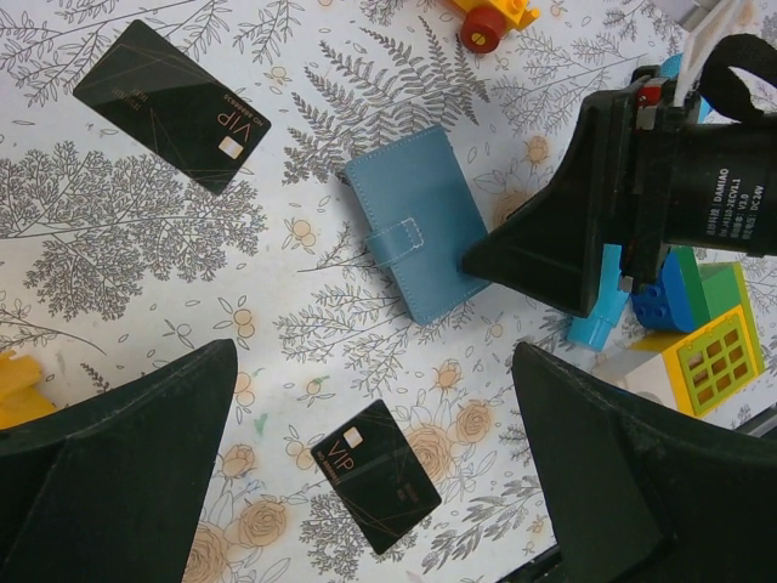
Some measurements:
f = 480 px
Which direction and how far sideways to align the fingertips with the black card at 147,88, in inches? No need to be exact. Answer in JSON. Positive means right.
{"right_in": -5}
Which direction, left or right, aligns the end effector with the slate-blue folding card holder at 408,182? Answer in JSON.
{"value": "right"}
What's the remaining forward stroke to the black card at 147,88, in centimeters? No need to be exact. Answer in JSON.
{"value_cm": 16}
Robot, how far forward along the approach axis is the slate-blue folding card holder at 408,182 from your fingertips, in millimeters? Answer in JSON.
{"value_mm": 147}
